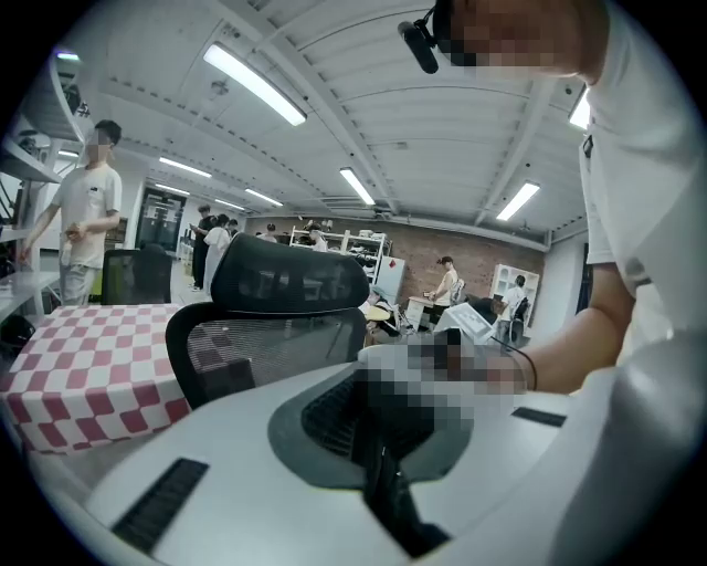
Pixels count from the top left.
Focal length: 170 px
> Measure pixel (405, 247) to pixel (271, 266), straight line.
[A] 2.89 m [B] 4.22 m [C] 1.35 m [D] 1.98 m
B
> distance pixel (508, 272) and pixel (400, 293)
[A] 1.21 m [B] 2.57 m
B
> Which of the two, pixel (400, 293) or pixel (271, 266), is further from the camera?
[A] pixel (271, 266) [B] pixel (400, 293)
B
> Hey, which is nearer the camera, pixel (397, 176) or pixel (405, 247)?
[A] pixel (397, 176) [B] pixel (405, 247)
A
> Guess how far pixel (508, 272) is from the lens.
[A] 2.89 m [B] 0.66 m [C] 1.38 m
A
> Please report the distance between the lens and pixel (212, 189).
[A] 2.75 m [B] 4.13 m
B
